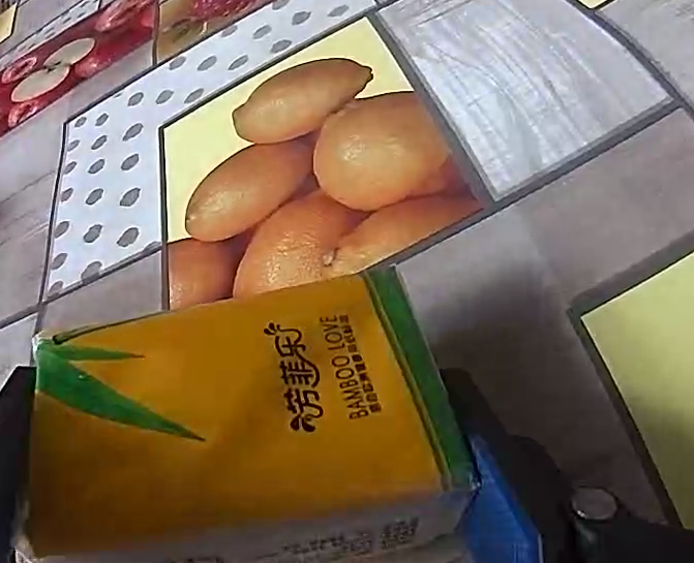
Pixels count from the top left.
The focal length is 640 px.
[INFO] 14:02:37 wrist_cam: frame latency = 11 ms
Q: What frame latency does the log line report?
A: The log line reports a frame latency of 11 ms.
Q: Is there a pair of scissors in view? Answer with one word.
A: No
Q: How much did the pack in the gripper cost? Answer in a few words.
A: Can't tell from the photo.
Q: If I'm looking through this camera, how far away is point (x=89, y=383)?
A: ~103 mm
Q: Please report the distance between the lens and point (x=537, y=202).
A: ~154 mm
Q: For point (x=308, y=229) and the yellow tissue pack at (x=248, y=419), whose distance to the camera is larger?
A: point (x=308, y=229)
Q: Could you check if the fruit-print tablecloth at (x=507, y=89) is closer to the camera than 90 mm? (Y/N)
A: N
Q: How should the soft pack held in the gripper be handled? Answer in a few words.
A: Grip gently to avoid crushing it.
